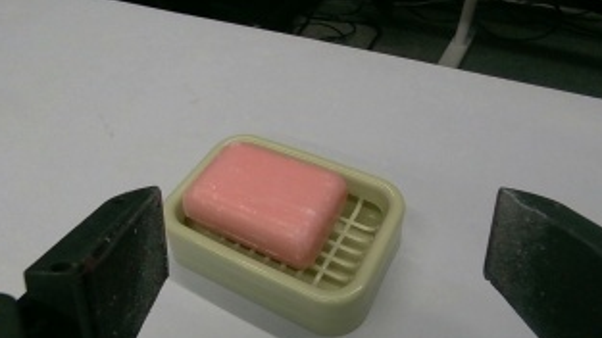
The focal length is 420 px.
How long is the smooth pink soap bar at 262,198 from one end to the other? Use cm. 7.5
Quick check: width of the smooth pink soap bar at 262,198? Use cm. 5.3
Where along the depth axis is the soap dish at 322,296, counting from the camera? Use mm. 191
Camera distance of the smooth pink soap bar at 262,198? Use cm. 21.5
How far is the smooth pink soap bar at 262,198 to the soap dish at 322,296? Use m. 0.058
